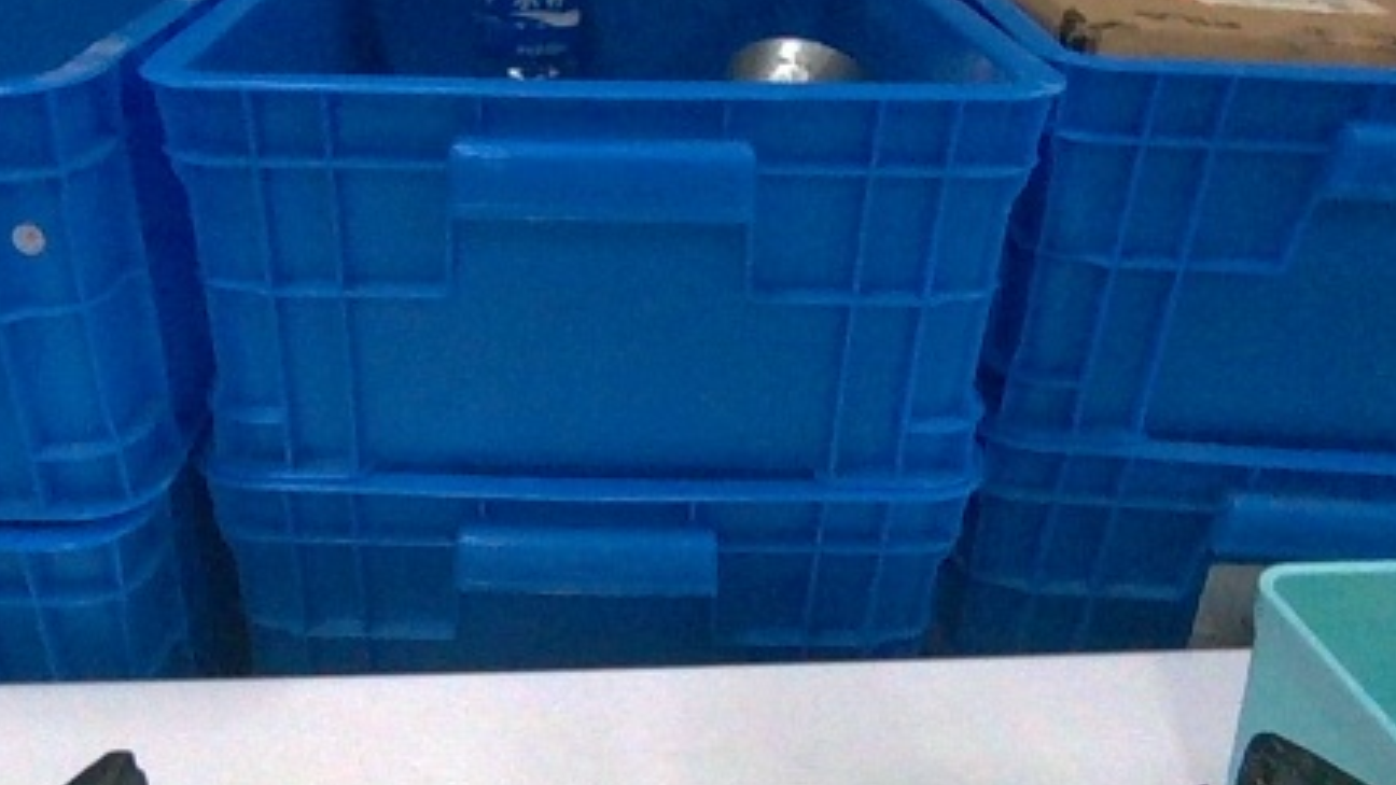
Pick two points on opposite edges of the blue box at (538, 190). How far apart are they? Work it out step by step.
Actual span ~ 29.1 cm
Opposite edges: (190, 185), (1014, 197)
Apparent span = sqrt((1014 - 190)**2 + (197 - 185)**2) = 824 px
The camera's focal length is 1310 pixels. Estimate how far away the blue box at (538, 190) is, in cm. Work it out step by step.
Depth = focal length * actual span / apparent span = 1310 * 29.1 / 824 = 46.3 cm
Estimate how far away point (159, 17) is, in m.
0.486
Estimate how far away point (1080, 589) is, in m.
0.590
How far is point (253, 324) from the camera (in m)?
0.488
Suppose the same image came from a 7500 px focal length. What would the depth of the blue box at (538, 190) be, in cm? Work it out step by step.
Depth = focal length * actual span / apparent span = 7500 * 29.1 / 824 = 264.9 cm
